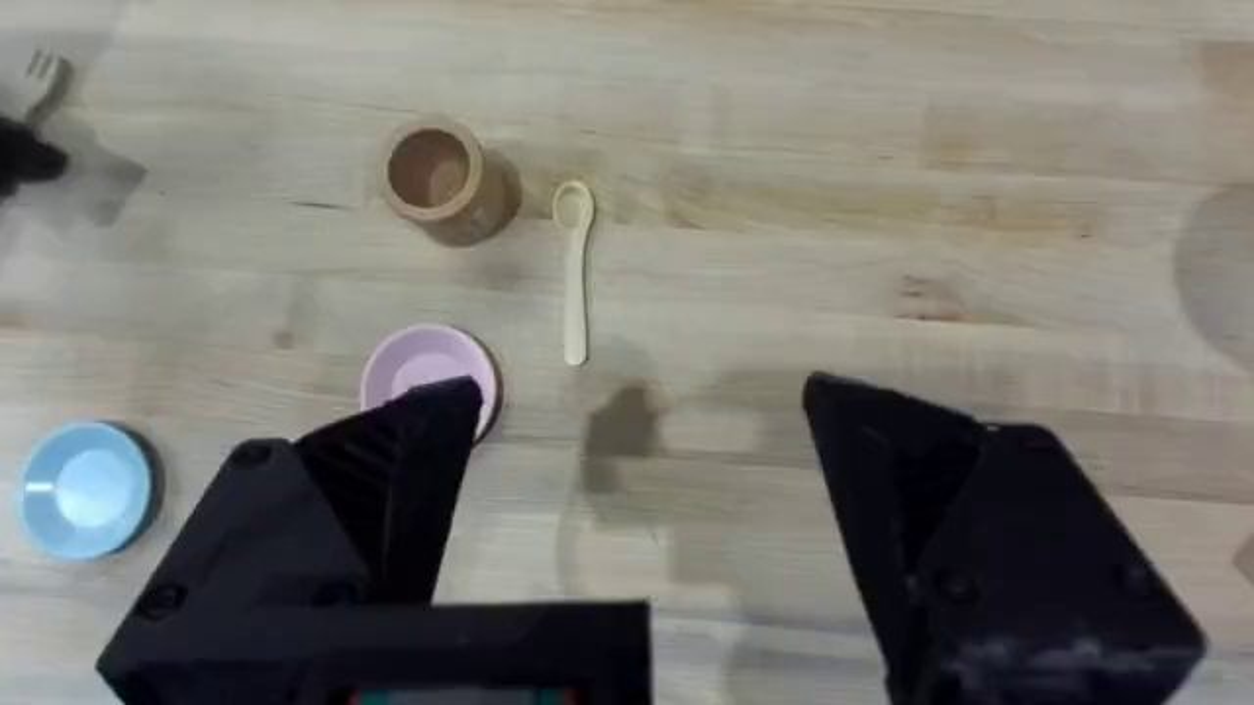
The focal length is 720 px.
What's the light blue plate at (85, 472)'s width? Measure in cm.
8.0
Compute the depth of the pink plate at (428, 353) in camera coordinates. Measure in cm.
42.2
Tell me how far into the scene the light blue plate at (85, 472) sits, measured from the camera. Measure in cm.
42.5
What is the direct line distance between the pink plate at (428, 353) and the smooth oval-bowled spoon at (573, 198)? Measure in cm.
12.6
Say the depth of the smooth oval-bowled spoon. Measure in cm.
43.2
